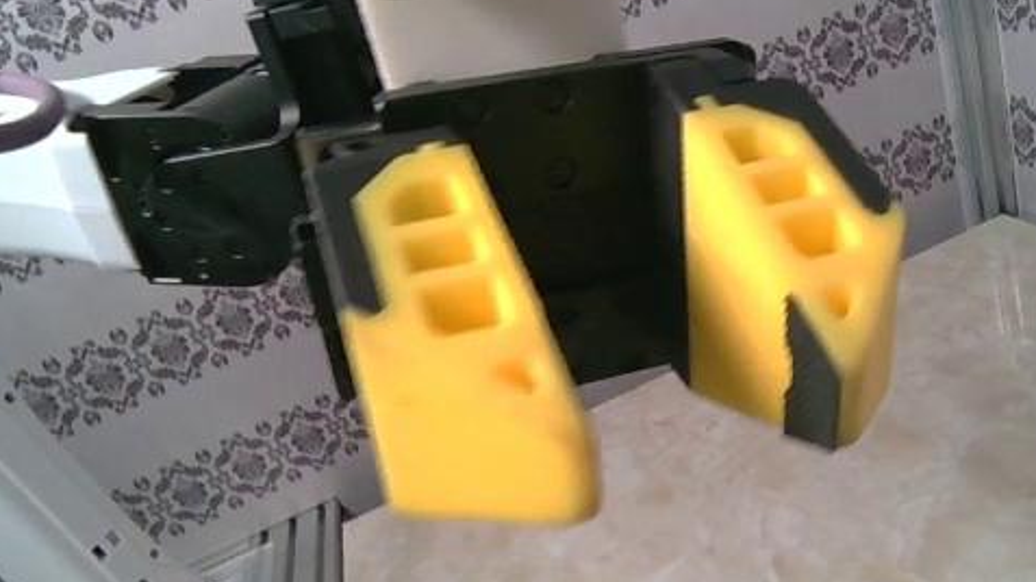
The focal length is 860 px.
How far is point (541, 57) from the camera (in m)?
0.167
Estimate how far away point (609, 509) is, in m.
0.669
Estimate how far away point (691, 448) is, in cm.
69.7
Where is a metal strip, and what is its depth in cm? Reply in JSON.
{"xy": [971, 11], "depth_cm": 78.3}
